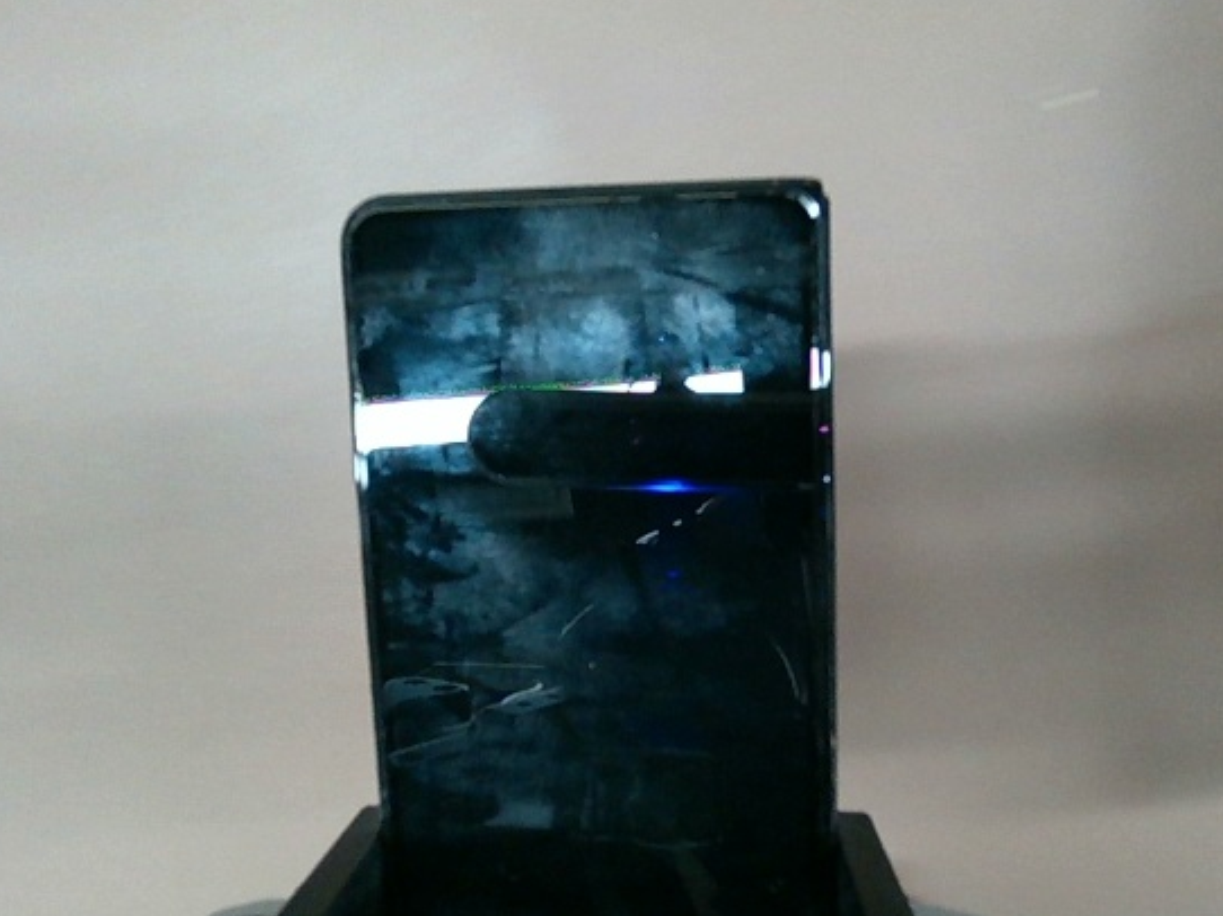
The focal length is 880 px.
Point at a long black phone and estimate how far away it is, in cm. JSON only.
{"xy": [592, 366], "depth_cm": 13.5}
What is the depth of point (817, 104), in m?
0.319
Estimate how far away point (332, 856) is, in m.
0.135
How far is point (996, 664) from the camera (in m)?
0.370
